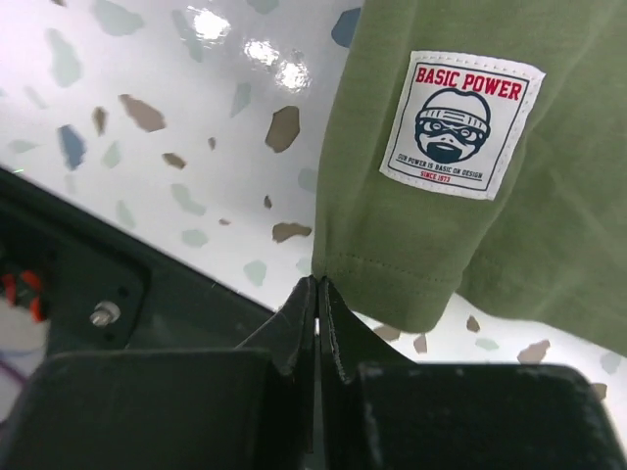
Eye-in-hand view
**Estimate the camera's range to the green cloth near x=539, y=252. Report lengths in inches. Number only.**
6.2

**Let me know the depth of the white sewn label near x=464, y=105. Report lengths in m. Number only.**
0.127

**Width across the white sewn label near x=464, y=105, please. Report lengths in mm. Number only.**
42

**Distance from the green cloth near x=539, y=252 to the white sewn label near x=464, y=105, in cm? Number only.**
7.3

